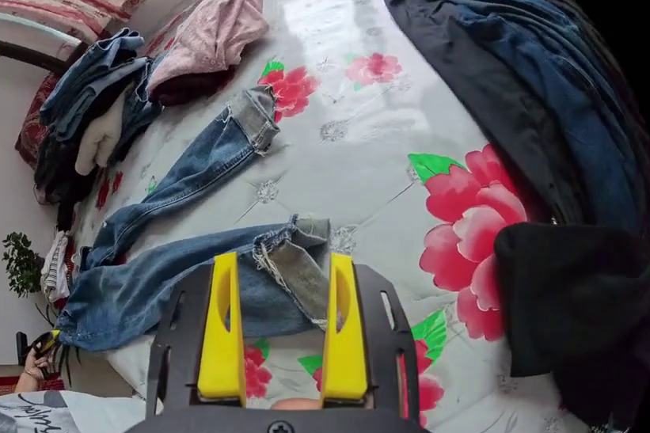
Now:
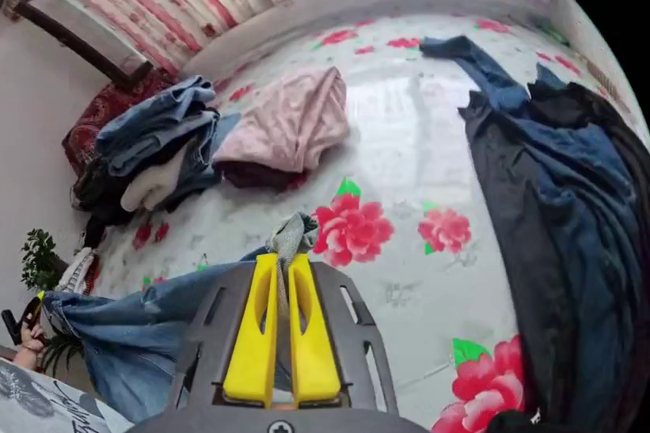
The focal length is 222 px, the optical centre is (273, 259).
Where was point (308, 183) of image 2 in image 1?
[235, 77]
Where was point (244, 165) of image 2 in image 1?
[173, 81]
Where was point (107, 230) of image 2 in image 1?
[75, 210]
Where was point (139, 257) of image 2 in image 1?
[103, 212]
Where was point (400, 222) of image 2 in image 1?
[324, 74]
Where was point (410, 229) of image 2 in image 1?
[336, 77]
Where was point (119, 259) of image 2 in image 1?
[88, 226]
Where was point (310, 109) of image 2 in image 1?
[226, 17]
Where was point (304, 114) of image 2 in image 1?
[220, 22]
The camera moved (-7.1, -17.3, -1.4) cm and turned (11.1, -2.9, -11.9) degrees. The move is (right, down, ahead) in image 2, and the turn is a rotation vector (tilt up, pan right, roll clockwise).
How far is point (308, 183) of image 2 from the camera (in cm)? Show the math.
In image 1: (235, 77)
Lens distortion: too large to triangulate
Depth ≈ 53.7 cm
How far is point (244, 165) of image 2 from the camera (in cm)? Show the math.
In image 1: (173, 81)
Lens distortion: too large to triangulate
Depth ≈ 56.7 cm
